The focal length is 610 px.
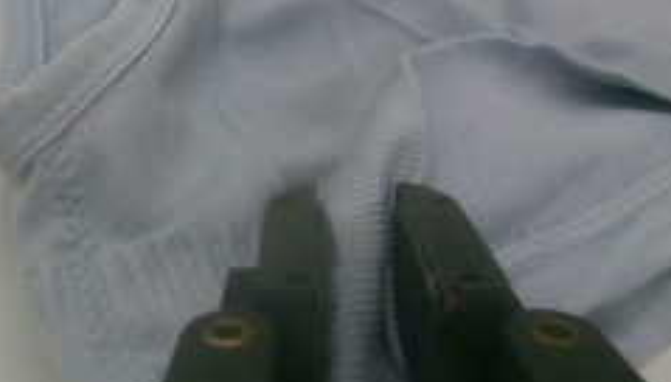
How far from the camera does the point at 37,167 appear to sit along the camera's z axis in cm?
12.4

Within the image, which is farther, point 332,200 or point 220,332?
point 332,200

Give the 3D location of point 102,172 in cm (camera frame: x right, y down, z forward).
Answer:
(-5.0, -0.4, 12.8)

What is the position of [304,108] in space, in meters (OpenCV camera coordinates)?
(-0.009, -0.022, 0.165)

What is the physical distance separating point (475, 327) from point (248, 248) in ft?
0.214

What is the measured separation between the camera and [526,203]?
0.489ft

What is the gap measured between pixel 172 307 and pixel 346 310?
0.039m

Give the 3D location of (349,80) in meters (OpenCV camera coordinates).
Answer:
(0.004, -0.031, 0.174)

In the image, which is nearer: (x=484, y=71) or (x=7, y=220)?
(x=7, y=220)

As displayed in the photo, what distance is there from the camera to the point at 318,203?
0.112 metres

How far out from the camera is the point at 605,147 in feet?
0.548

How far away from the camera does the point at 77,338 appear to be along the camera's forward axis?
4.46 inches

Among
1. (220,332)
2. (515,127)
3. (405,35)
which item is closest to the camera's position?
(220,332)

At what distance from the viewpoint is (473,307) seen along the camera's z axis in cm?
7.5

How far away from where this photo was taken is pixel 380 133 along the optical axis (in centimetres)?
12.9

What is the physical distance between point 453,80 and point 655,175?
60 mm

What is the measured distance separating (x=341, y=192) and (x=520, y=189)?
53mm

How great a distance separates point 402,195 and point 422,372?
33 mm

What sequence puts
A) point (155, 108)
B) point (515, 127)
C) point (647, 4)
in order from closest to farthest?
point (155, 108)
point (515, 127)
point (647, 4)

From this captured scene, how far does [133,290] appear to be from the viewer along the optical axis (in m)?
0.119

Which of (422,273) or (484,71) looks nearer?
(422,273)

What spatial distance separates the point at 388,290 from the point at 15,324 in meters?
0.092

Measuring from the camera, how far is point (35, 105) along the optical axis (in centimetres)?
12.3
